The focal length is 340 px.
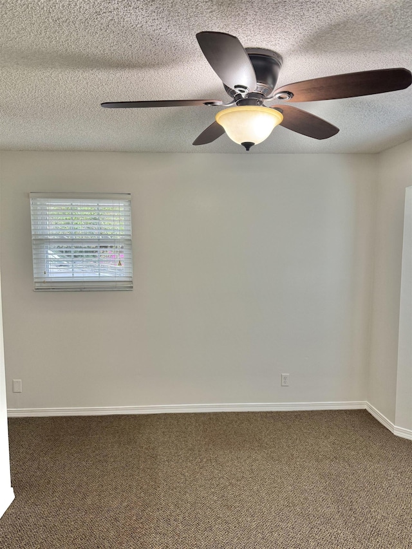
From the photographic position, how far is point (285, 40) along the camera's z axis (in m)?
1.40

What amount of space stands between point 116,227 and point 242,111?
2036 millimetres

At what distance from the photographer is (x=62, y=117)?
2.29 metres

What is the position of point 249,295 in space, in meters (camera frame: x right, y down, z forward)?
(0.42, 0.20, 3.33)

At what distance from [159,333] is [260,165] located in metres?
1.87

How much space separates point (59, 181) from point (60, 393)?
2.00 m

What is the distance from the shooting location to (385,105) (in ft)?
6.87

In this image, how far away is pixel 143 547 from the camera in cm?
181

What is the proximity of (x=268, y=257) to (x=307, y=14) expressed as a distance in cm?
223

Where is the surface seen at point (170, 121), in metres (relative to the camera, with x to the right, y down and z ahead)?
(-0.24, -1.06, 2.37)

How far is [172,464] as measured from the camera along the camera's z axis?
2.51m

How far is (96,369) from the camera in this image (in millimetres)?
3293

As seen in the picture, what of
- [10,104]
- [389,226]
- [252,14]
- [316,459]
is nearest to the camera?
[252,14]

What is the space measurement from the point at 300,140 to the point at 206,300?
1.64m

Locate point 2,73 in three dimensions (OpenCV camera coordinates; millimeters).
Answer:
(-995, -981, 1673)

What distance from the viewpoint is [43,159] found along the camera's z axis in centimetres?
311

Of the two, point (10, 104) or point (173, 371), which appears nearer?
point (10, 104)

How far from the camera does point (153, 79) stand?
5.71ft

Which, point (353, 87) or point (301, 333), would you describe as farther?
point (301, 333)

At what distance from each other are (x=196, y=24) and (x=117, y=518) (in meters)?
2.52

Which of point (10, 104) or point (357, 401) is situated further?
point (357, 401)

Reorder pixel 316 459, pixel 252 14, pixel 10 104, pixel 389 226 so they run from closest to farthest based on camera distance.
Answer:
pixel 252 14
pixel 10 104
pixel 316 459
pixel 389 226

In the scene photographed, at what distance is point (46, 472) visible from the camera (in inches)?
95.3
